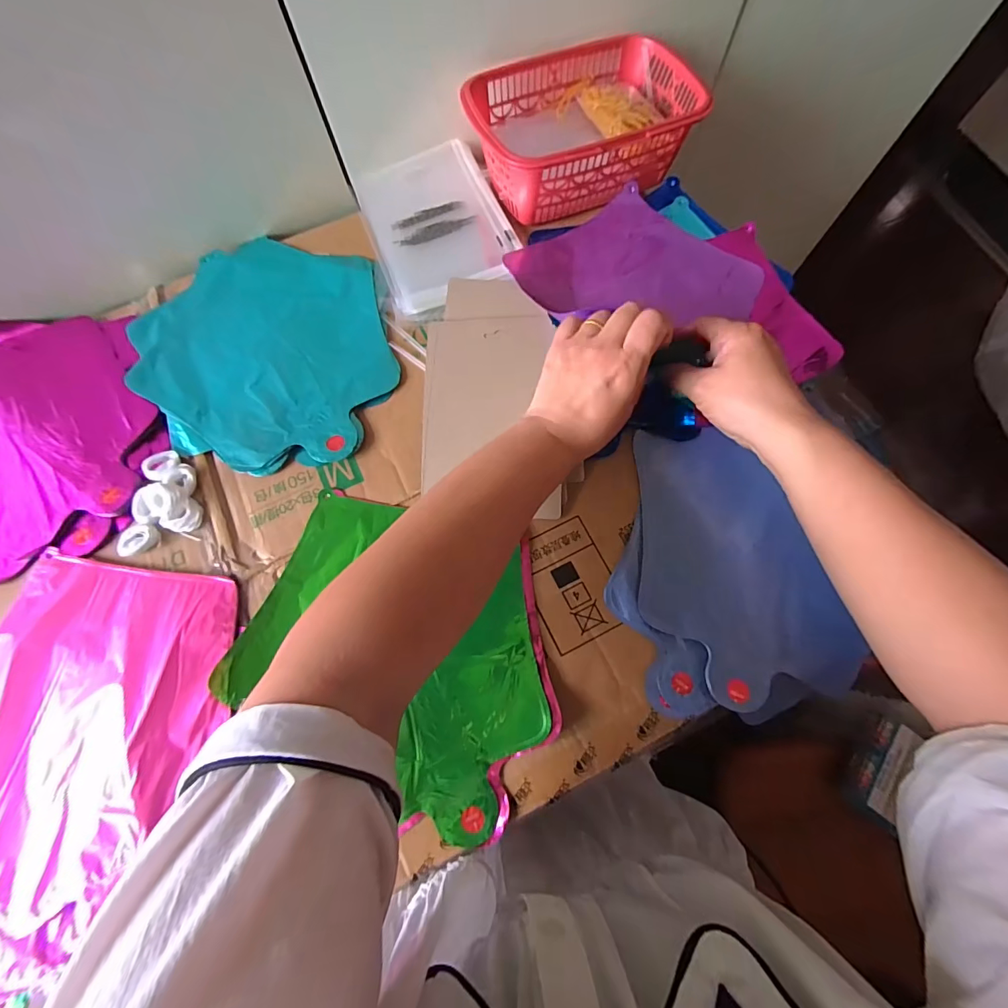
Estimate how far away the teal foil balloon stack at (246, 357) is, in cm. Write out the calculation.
Edge pixels: (125, 376), (401, 376)
Real size ~ 25.8 cm
Size in the image = 401 - 125 = 276 px
Focal length ~ 440 px
Distance = focal length * real size / size in the image = 440 * 25.8 / 276 = 41.1 cm
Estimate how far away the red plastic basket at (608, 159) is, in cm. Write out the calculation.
Edge pixels: (483, 161), (706, 87)
Real size ~ 23.4 cm
Size in the image = sqrt((706 - 483)**2 + (161 - 87)**2) = 235 px
Distance = focal length * real size / size in the image = 440 * 23.4 / 235 = 43.8 cm
